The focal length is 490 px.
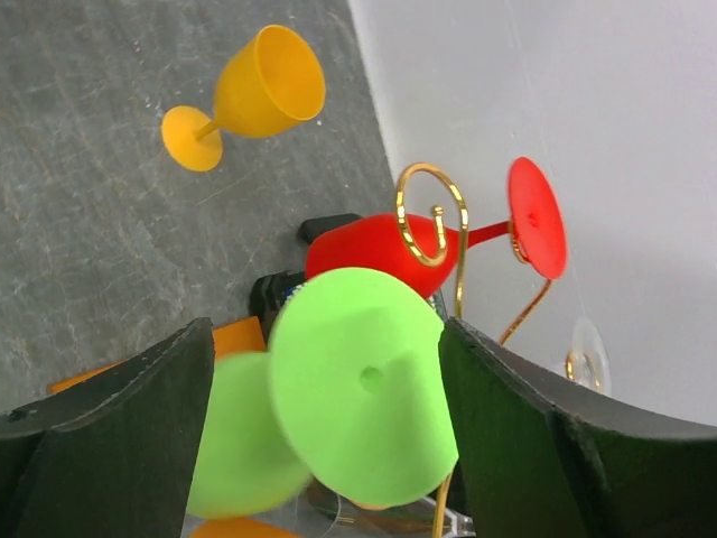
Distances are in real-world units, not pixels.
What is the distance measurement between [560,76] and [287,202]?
40.6 centimetres

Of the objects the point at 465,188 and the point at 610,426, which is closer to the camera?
the point at 610,426

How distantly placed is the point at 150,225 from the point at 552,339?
0.58 m

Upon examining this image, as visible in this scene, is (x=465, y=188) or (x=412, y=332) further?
(x=465, y=188)

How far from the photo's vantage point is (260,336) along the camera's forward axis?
0.52 meters

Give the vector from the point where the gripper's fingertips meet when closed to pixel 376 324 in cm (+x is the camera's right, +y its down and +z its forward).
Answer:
(1.6, 0.1, 1.0)

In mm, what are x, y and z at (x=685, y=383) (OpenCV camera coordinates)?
(416, 147, 638)

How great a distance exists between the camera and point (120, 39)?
1.565ft

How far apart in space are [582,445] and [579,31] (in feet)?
2.34

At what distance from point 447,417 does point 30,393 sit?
1.171 feet

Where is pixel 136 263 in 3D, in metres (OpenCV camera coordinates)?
(-0.212, -0.005, 0.449)

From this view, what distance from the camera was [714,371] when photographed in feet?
2.03

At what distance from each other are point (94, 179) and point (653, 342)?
2.266 feet

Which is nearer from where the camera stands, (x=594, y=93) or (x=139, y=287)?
(x=139, y=287)

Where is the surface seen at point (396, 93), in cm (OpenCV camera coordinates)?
(6.2, -29.4, 81.7)

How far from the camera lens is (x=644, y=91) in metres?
0.61

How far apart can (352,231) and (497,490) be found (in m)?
0.27

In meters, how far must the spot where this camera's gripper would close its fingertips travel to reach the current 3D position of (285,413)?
0.03

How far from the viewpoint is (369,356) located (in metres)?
0.15

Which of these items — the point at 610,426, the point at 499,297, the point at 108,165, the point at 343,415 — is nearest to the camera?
the point at 610,426

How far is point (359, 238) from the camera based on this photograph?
0.35 meters

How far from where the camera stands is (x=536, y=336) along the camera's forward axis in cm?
74.6

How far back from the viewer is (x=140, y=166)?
470 mm

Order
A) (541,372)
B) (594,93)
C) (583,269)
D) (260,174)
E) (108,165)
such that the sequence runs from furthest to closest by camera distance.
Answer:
(583,269), (594,93), (260,174), (108,165), (541,372)

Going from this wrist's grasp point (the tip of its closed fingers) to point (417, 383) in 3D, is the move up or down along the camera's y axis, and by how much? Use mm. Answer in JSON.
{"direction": "down", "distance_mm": 20}

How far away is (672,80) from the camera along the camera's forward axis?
59.6 centimetres

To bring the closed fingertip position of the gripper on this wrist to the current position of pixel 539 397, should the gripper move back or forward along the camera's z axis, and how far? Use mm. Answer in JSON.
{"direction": "back", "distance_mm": 63}
